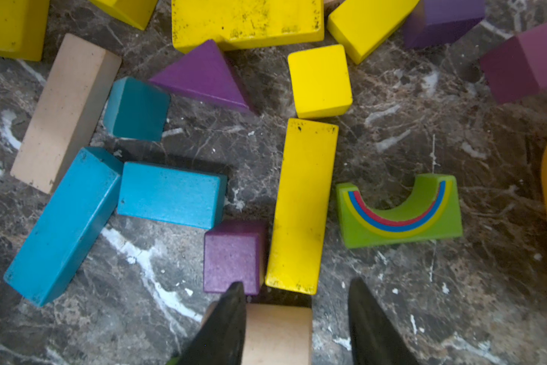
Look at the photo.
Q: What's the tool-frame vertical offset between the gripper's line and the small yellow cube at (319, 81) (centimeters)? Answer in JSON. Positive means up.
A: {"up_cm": 5.9}
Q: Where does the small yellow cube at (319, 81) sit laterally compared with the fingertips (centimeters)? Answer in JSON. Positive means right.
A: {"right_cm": 1.1}
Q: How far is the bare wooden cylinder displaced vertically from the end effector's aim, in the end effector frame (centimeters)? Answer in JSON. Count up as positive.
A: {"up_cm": -5.2}
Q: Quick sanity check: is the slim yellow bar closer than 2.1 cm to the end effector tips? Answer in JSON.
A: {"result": false}
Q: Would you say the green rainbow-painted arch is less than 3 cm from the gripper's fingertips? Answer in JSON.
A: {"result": false}
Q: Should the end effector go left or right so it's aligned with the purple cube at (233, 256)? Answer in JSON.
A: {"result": "left"}
